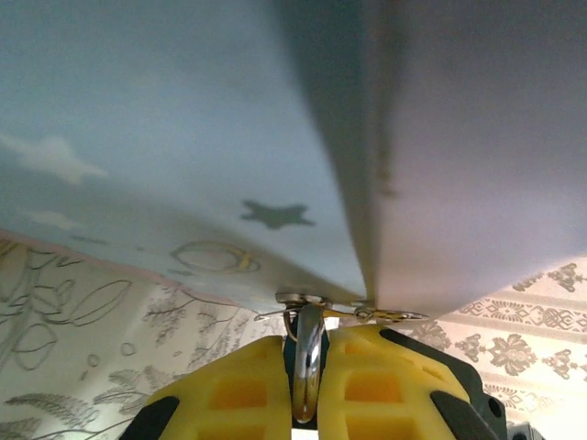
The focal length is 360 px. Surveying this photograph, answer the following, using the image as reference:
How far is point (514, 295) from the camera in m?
0.60

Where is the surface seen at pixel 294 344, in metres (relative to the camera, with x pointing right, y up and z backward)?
(0.000, -0.028, -0.080)

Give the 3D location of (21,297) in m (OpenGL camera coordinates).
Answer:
(-0.057, -0.016, -0.073)

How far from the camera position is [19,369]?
74 mm

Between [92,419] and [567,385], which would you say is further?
[567,385]

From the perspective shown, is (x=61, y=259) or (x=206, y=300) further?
(x=206, y=300)

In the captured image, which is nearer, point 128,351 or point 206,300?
point 128,351

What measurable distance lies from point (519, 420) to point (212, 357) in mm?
641

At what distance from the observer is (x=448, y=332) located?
0.62m

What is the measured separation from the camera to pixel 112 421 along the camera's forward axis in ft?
0.34

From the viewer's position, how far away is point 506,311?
0.60 metres

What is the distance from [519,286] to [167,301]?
2.128ft

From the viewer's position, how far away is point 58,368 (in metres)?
0.08

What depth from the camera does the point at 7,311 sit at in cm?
7.0

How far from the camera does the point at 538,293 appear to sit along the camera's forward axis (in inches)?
23.49

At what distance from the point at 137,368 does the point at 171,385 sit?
0.05 metres
